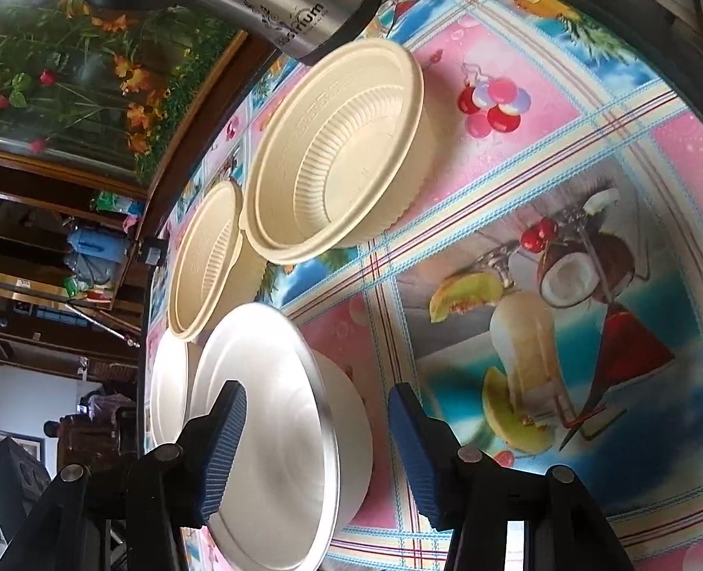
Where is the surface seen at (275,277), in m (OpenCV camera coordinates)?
(-0.058, -0.006, 0.254)

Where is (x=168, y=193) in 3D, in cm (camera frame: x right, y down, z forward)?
(-80.9, -43.2, 131.2)

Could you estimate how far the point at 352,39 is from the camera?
0.849 feet

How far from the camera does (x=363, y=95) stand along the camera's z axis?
201 millimetres

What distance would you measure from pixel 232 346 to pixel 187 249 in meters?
0.174

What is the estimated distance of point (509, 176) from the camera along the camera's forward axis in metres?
0.134

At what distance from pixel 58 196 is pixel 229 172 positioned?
147.7 centimetres

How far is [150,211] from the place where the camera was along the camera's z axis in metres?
1.332

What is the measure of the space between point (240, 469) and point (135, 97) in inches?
51.69

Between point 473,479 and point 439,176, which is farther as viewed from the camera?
point 439,176

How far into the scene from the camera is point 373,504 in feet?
0.462

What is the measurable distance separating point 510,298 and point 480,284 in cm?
1.5

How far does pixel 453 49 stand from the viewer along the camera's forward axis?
170 mm

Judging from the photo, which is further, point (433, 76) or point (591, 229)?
point (433, 76)

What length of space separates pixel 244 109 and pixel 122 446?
1257 millimetres

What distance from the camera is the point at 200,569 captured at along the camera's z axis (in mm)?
251

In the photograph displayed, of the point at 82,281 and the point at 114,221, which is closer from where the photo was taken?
the point at 114,221

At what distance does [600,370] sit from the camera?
91 mm

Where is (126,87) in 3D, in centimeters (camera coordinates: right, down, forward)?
(-76.9, -74.0, 84.7)

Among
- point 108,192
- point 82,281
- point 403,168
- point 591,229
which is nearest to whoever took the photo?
point 591,229

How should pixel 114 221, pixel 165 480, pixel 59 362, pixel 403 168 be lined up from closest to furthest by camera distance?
pixel 165 480 → pixel 403 168 → pixel 114 221 → pixel 59 362

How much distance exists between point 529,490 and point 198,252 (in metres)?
0.336

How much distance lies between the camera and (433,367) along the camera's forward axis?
0.465 ft
